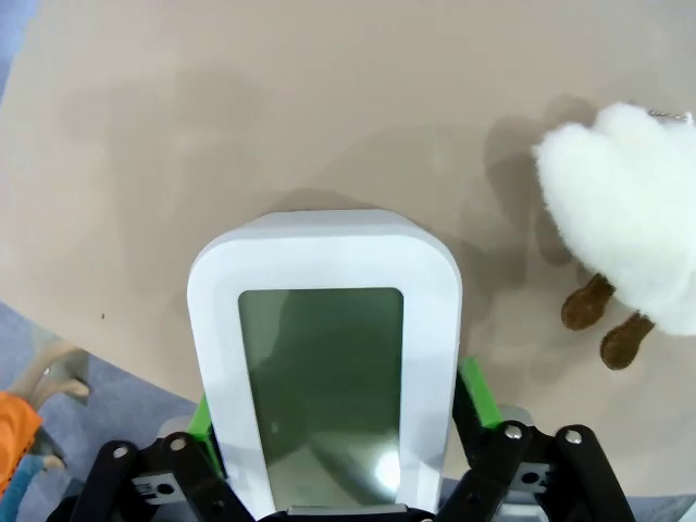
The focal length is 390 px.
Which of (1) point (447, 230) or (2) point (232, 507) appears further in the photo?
(1) point (447, 230)

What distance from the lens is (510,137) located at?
0.410 feet

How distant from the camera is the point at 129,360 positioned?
5.87 inches

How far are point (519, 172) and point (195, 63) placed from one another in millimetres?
121

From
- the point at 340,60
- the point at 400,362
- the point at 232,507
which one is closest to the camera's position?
the point at 232,507

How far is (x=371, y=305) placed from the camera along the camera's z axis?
0.093 meters

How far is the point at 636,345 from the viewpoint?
0.380 feet

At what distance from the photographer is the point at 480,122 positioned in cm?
12.4

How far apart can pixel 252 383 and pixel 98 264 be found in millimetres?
91

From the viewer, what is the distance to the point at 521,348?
146 millimetres

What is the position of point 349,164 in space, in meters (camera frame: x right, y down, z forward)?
(0.001, -0.034, 0.128)

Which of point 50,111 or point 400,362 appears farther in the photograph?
point 50,111

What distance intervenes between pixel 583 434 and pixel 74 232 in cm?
19.6

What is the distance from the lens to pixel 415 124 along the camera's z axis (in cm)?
12.4

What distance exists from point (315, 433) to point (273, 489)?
1.14 inches

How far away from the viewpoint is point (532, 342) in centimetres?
14.5

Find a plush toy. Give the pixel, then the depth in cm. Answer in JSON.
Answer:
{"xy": [630, 216], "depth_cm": 9.5}

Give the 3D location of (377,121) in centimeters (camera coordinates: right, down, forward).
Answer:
(1.0, -4.8, 12.4)
